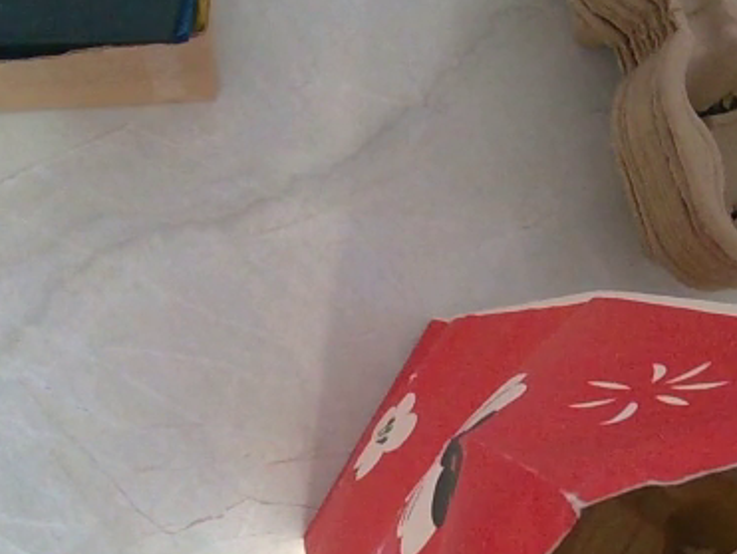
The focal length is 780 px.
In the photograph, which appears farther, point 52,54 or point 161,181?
point 161,181

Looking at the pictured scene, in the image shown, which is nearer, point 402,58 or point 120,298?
point 120,298

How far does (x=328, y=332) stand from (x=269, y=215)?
5.7cm

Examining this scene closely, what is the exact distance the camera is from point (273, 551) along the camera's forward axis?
0.318 meters

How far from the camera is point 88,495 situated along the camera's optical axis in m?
0.312

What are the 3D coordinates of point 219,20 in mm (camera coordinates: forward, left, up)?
(354, 64, 111)

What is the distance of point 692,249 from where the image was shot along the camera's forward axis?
0.960ft

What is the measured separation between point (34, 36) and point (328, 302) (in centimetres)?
14.8

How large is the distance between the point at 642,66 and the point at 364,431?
18.5 centimetres

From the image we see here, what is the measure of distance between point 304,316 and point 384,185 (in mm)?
69

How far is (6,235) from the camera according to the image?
1.068ft

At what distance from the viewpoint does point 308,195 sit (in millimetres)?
347

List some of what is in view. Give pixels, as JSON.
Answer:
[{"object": "bag", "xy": [618, 396]}]

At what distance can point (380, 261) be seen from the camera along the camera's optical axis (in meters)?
0.346

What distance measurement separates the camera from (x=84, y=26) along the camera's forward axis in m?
0.288

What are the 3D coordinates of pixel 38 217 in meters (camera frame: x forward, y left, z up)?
(0.329, 0.135, 0.024)

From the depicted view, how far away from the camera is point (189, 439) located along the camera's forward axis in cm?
32.1

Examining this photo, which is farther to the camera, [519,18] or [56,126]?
[519,18]
